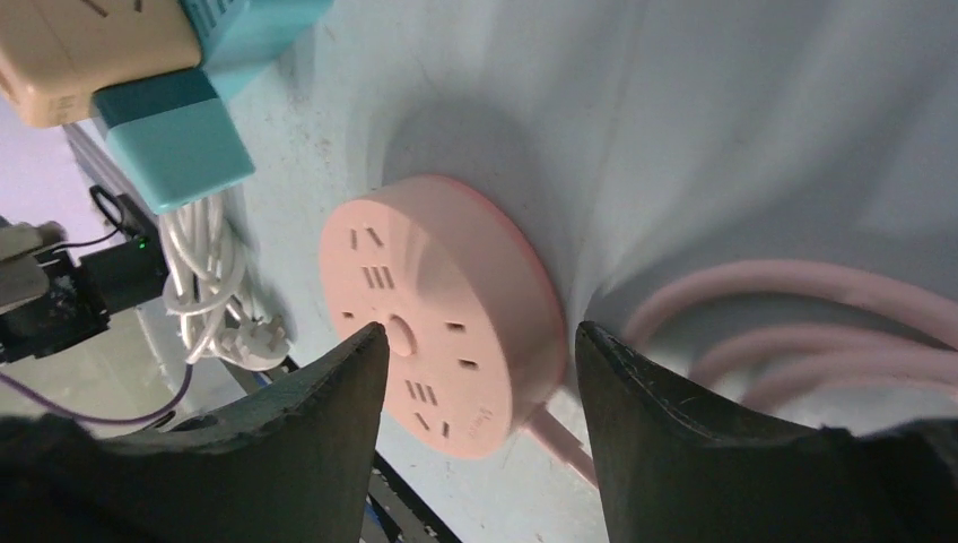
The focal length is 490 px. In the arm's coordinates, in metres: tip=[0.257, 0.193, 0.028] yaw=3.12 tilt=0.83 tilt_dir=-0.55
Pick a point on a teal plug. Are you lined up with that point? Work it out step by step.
Teal plug: pixel (174, 144)
Where the gripper would land if it went straight down: (480, 330)
Error right in the image ≈ -0.123 m
Error up in the image ≈ 0.044 m
Image right, in the arm's axes = (cos(yaw), sin(yaw)) = (cos(3.12), sin(3.12)) = (-1.000, 0.022)
Image up, in the arm's axes = (-sin(yaw), cos(yaw)) = (-0.022, -1.000)
Move = error right × image right + error up × image up = -0.123 × (-1.000, 0.022) + 0.044 × (-0.022, -1.000) = (0.122, -0.047) m
Goal = tip + move = (0.257, 0.193) + (0.122, -0.047) = (0.379, 0.146) m
Length of the move = √(0.122² + (-0.047)²) = 0.131 m
Lined up (within 0.02 m)? 0.131 ≥ 0.02, so no
